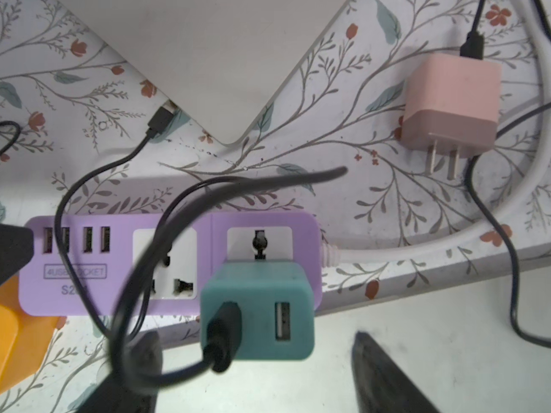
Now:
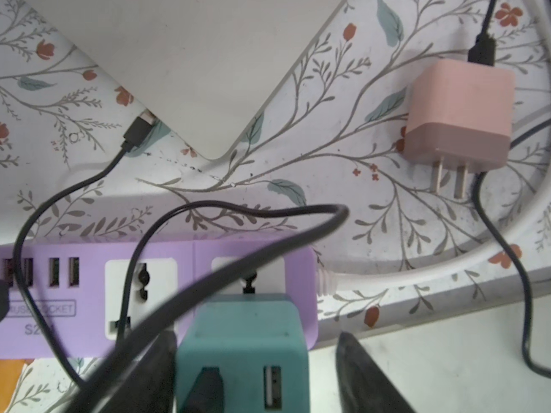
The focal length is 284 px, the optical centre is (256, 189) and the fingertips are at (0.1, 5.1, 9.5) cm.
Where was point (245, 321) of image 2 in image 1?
[258, 272]
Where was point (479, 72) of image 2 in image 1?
[469, 64]
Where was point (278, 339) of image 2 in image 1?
[287, 281]
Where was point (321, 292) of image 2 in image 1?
[325, 263]
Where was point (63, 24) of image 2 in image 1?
[95, 21]
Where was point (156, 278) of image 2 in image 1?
[178, 246]
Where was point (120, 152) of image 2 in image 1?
[145, 138]
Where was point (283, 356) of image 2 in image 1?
[291, 293]
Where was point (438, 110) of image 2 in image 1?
[431, 98]
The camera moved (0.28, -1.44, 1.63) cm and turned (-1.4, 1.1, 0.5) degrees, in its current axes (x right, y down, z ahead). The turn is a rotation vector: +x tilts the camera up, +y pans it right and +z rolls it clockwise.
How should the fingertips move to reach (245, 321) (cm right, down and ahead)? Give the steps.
In image 1: (258, 272)
Lens distortion: small
Without the rotation = (258, 272) rotated by (1.4, -1.1, -0.5) degrees = (253, 265)
Parallax in y = 265 - 321 = -56 px
Pixels from centre = 265 - 189 = 76 px
Depth = (focal length * move down - pixels from centre * move ahead) / parallax = (284 * (-1.44) - 76 * 1.63) / (-56) = (-408.96 - 123.88) / (-56) = -532.84 / (-56) = 9.5 cm
Right of the camera ~ -0.4 cm
Down from the camera ~ 4.1 cm
Offset = (right, down, depth) - fingertips = (-0.4, 4.1, 9.5) - (0.1, 5.1, 9.5) = (-0.5, -1.0, 0.0) cm
Between the fingers? yes
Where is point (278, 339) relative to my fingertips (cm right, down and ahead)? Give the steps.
In image 1: (287, 281)
Lens distortion: small
Without the rotation = (287, 281) rotated by (1.4, -1.1, -0.5) degrees = (282, 273)
Parallax in y = 273 - 339 = -66 px
Pixels from centre = 273 - 189 = 84 px
Depth = (focal length * move down - pixels from centre * move ahead) / parallax = (284 * (-1.44) - 84 * 1.63) / (-66) = (-408.96 - 136.92) / (-66) = -545.88 / (-66) = 8.3 cm
Right of the camera ~ 0.6 cm
Down from the camera ~ 4.1 cm
Offset = (right, down, depth) - fingertips = (0.6, 4.1, 8.3) - (0.1, 5.1, 9.5) = (0.5, -1.0, -1.2) cm
Between the fingers? maybe
